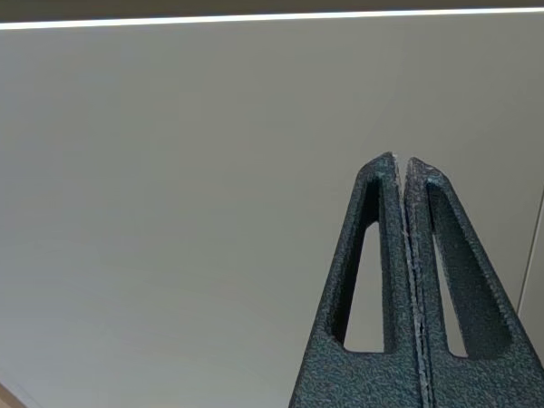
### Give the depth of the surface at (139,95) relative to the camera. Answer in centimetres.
The surface at (139,95) sits about 34.7 cm away.

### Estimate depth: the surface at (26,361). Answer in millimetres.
About 654 mm.

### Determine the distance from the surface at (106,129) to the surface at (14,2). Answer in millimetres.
Around 85 mm, point to point.

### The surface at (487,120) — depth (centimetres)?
31.1 cm or so.

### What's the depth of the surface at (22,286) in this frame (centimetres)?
Around 53.4 cm.

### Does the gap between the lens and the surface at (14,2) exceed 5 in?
Yes

